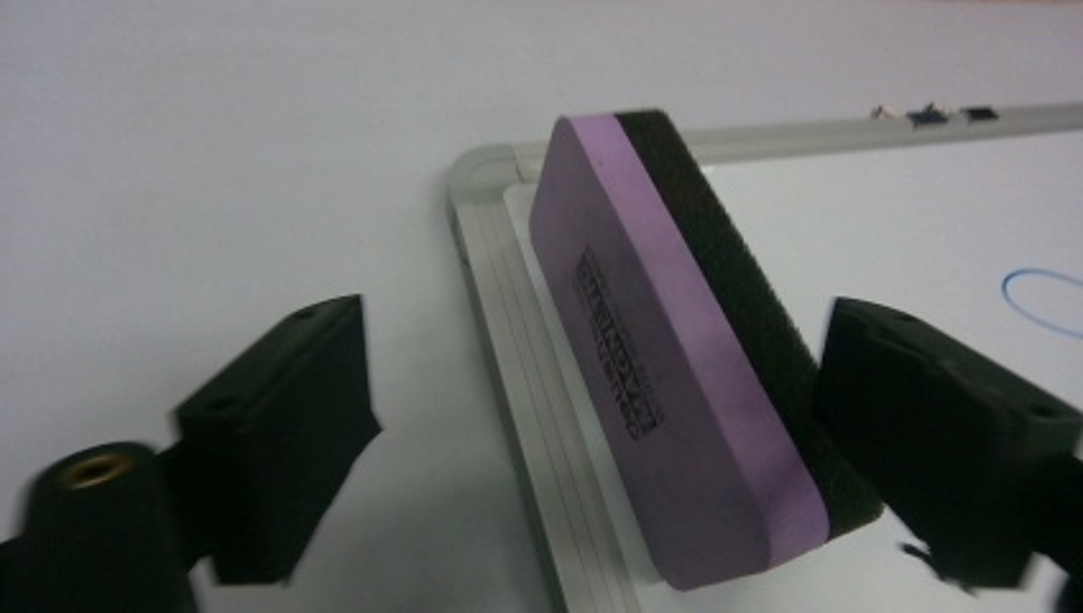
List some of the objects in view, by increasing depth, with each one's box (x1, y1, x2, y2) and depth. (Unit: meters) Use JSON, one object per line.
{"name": "purple whiteboard eraser", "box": [529, 115, 830, 590], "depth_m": 0.105}
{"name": "small whiteboard", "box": [452, 133, 1083, 613], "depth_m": 0.216}

